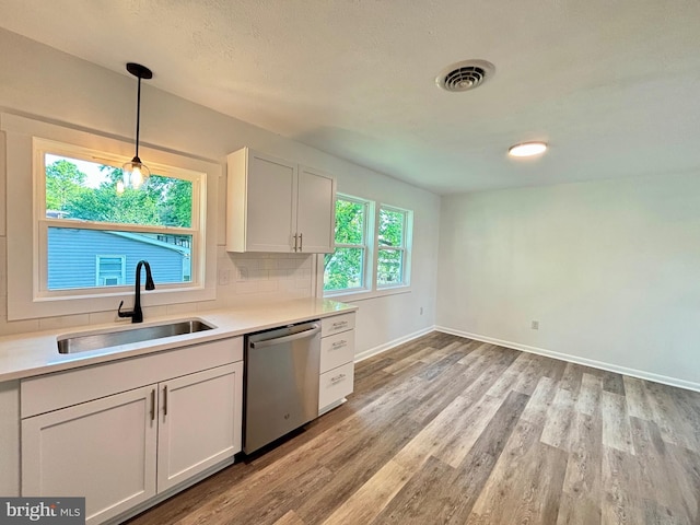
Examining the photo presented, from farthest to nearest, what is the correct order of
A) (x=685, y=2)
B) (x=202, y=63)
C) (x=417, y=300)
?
(x=417, y=300), (x=202, y=63), (x=685, y=2)

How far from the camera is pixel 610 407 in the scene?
2836 mm

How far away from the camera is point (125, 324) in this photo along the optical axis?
6.11 ft

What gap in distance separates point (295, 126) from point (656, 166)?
367cm

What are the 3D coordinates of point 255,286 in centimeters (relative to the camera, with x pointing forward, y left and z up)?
(263, 82, -20)

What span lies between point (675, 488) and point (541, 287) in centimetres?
264

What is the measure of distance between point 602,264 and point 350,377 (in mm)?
3460

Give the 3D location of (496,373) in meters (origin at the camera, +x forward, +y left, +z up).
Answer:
(3.52, -1.70, -1.29)

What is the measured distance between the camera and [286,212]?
2492mm

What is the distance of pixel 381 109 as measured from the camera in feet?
6.97

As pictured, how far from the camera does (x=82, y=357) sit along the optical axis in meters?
1.31

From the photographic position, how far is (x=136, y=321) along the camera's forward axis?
1896 mm

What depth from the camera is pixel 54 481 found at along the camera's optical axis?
1285 millimetres

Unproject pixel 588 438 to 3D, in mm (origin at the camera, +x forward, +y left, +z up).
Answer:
(2359, -1865, -1370)

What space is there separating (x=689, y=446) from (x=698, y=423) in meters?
0.54

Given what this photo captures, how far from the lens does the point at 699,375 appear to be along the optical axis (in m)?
3.27

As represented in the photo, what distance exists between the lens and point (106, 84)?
71.4 inches

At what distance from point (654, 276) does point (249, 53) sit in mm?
4615

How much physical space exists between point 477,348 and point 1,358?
15.3 ft

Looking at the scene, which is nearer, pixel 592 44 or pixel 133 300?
pixel 592 44

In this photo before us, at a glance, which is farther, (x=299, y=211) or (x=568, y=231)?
(x=568, y=231)

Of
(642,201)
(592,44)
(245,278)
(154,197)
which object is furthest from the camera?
(642,201)
